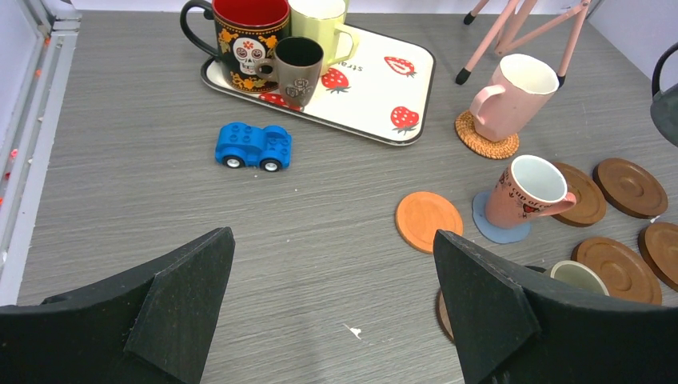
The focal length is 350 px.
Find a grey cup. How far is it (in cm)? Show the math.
Position in the image: (295, 76)
Opposite edges: (279, 85), (319, 44)
Span in the image = √((319 − 279)² + (85 − 44)²) = 57 px
Actual span ≈ 8.0 cm
Distance = focal length × actual span ÷ span in the image = 350 × 8.0 ÷ 57 = 49.1 cm
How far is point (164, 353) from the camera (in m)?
0.09
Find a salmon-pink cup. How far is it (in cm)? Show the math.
Position in the image: (530, 195)
Opposite edges: (515, 158), (534, 218)
Span in the image = √((534 − 515)² + (218 − 158)²) = 63 px
Actual span ≈ 7.4 cm
Distance = focal length × actual span ÷ span in the image = 350 × 7.4 ÷ 63 = 41.1 cm
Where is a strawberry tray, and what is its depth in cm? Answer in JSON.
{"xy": [372, 90], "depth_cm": 57.9}
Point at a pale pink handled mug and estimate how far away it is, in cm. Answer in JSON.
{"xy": [507, 103], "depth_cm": 47.2}
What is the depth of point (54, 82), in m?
0.50
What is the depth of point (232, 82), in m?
0.52
